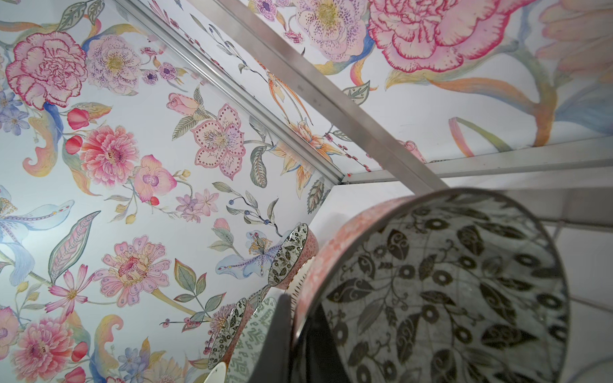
Need to know the nearer one: pixel column 373, row 97 or pixel column 49, row 57.
Pixel column 373, row 97 is nearer.
Is pixel column 288, row 240 nearer than 20 centimetres to the camera or not?
no
Looking at this photo, what's the depth of pixel column 197, row 138?
It's roughly 55.2 centimetres from the lens.
Compared with pixel column 207, row 127, is pixel column 454, row 89 farther from the camera?
no
What is the direct line distance between pixel column 49, row 57 and pixel column 207, row 127?
About 35.8 centimetres, straight-line.
How much distance lies between pixel column 269, row 105 and pixel column 197, row 138, point to point?
About 19.8 centimetres apart.
please estimate depth for pixel column 269, row 105
Roughly 55.0 centimetres from the viewpoint.
